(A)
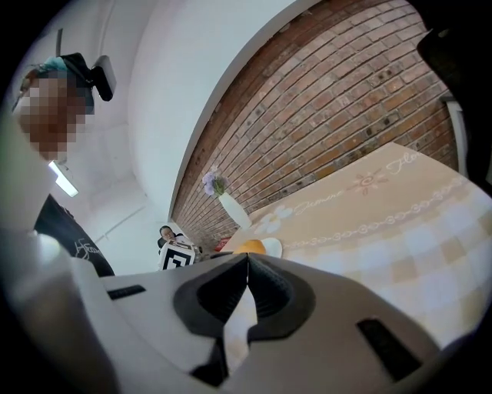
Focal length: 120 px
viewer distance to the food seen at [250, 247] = 259 millimeters
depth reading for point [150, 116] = 855 millimeters
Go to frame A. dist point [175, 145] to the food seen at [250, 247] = 1027 millimeters
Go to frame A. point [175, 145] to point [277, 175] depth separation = 150 millimeters
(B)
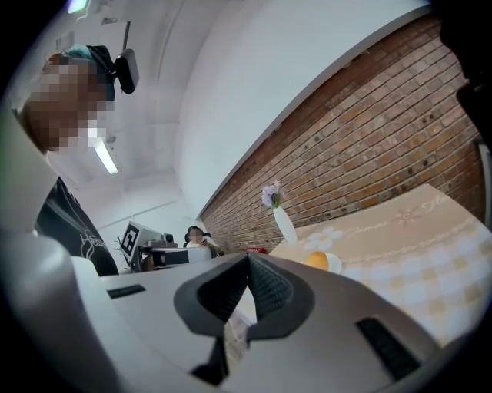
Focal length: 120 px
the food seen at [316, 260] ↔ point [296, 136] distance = 739 millimeters
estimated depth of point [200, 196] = 1998 millimeters
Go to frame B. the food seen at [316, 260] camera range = 265 millimeters
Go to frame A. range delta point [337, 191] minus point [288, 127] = -232 millimeters
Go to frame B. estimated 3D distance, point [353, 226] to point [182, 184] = 3232 millimeters
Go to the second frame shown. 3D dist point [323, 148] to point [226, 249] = 2320 millimeters
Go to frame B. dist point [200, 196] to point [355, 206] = 2085 millimeters
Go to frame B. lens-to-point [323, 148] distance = 601 millimeters
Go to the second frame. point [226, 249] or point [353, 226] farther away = point [226, 249]
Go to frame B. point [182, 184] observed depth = 2773 millimeters
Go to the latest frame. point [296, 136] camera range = 697 millimeters
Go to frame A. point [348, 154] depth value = 440 millimeters
